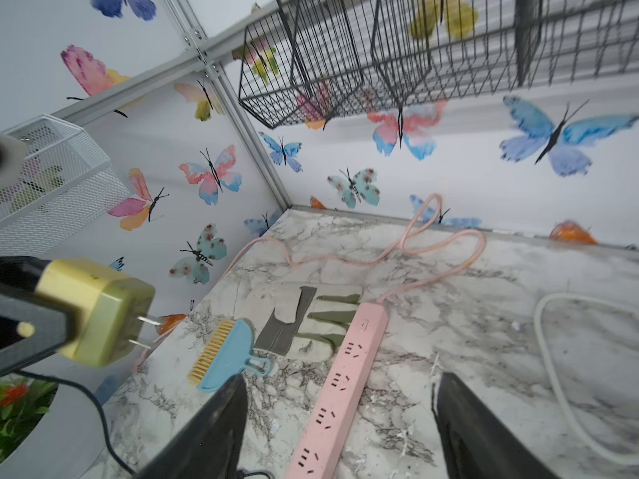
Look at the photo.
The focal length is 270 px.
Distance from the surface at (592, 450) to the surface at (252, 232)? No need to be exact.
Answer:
distance from the surface at (252, 232) to the surface at (592, 450) is roughly 0.73m
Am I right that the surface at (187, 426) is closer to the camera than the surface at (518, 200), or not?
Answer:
yep
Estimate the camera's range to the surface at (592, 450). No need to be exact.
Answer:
Seen from the camera, the surface at (592, 450) lies at a depth of 0.23m.
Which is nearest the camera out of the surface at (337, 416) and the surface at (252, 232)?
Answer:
Looking at the surface at (337, 416) and the surface at (252, 232), the camera sits closer to the surface at (337, 416).
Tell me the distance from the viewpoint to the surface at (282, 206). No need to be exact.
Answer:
From the lens, the surface at (282, 206) is about 0.82m away.
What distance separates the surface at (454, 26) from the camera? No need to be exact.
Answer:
The range from the camera to the surface at (454, 26) is 0.32m.
